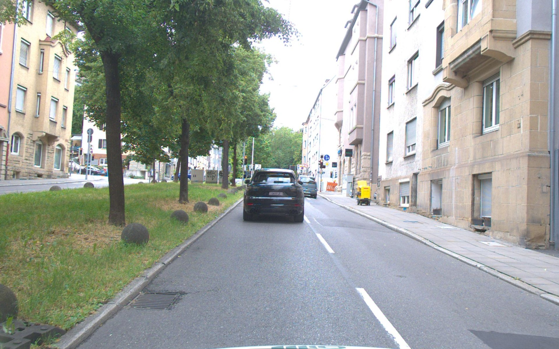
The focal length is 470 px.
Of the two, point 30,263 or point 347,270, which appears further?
point 347,270

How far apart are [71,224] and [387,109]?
866 inches

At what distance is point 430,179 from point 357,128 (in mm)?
16216

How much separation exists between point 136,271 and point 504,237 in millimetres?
10782

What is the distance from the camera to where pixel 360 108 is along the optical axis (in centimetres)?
3579

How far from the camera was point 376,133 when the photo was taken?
3502 centimetres

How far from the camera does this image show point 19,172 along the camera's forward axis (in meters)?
34.1

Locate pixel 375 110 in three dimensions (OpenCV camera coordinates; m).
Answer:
(6.80, -4.34, 35.12)

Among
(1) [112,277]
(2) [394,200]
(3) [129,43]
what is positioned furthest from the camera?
(2) [394,200]

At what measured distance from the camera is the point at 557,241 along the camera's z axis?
12.1 m

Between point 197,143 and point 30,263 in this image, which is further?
point 197,143

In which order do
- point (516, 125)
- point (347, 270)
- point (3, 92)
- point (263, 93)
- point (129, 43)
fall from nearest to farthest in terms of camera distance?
point (347, 270) < point (129, 43) < point (516, 125) < point (3, 92) < point (263, 93)

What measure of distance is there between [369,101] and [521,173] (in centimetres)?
2312

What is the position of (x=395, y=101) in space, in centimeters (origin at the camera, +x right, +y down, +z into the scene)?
(633, -383, 2670)

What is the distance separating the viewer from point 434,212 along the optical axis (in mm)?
19599

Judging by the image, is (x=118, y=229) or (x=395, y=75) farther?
(x=395, y=75)

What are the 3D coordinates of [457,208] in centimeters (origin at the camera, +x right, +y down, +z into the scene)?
(621, 125, 1680)

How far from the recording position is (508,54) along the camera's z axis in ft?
43.6

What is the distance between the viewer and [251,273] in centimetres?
731

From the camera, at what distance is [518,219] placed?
1267 centimetres

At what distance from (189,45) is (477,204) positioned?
11369 millimetres

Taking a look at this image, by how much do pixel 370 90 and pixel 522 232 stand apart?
2395 centimetres

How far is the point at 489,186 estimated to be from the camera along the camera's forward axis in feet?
49.8
